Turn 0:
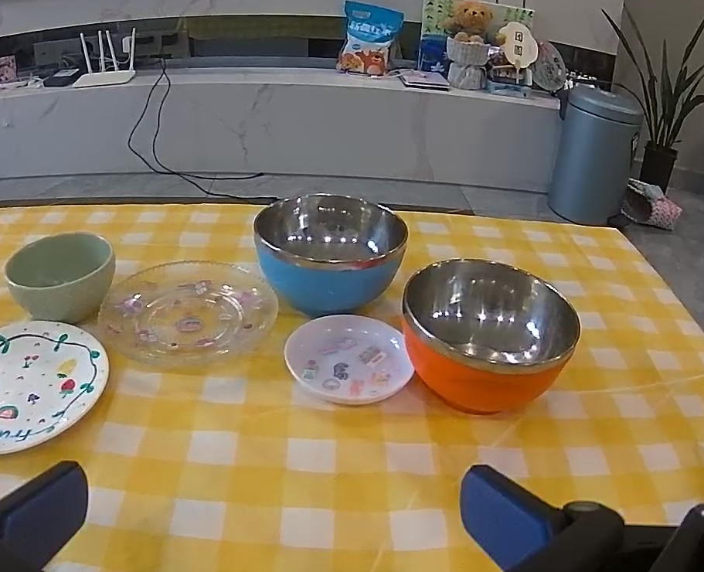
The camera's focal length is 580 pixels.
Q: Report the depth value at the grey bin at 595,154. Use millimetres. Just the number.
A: 1603
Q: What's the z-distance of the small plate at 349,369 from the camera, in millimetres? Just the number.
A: 432
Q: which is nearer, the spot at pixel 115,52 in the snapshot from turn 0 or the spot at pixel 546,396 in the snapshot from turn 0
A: spot at pixel 546,396 in the snapshot from turn 0
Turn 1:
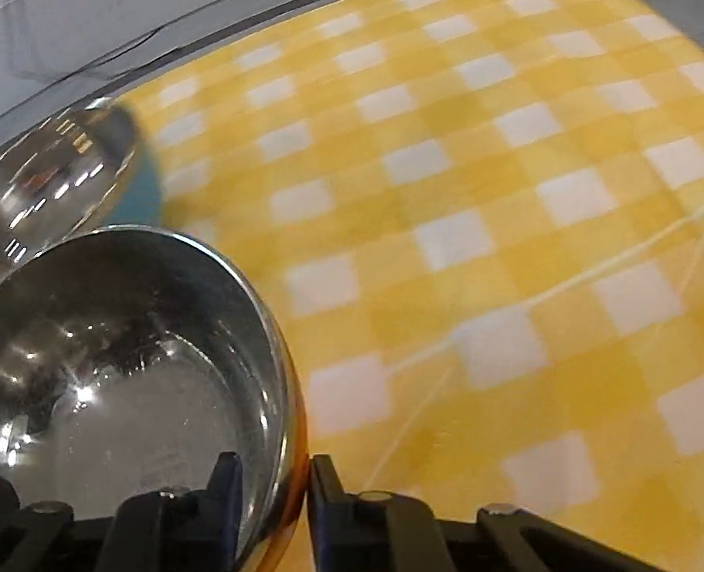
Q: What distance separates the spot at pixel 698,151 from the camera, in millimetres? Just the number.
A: 253
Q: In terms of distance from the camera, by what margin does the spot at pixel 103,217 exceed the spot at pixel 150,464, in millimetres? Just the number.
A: 86
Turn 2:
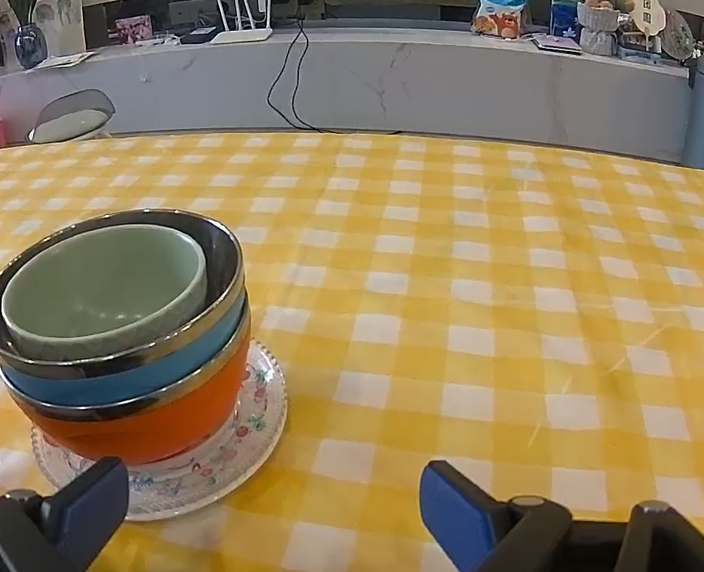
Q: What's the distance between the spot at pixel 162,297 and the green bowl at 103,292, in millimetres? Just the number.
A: 30
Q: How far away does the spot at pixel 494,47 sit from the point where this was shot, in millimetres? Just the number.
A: 1643
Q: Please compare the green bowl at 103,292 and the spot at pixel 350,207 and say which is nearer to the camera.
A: green bowl at 103,292
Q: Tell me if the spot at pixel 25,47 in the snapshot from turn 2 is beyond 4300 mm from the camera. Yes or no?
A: No
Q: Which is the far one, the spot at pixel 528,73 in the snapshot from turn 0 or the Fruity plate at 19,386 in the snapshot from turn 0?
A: spot at pixel 528,73 in the snapshot from turn 0
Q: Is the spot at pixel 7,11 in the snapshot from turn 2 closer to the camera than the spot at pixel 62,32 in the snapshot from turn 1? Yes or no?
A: No
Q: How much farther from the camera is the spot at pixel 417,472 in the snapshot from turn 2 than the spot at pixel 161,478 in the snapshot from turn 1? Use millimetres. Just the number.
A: 143
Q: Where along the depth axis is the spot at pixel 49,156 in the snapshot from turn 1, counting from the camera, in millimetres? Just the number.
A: 294
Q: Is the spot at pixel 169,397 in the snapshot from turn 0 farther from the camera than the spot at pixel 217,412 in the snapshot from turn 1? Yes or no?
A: Yes
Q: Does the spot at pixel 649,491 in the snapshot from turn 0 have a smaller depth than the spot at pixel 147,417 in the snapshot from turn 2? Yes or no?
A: No
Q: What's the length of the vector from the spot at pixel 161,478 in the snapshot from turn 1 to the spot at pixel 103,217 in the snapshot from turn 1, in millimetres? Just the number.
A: 136
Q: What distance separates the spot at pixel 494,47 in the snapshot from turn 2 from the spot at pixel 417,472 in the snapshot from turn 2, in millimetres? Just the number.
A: 1637
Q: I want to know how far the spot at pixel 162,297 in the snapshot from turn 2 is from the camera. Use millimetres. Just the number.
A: 225
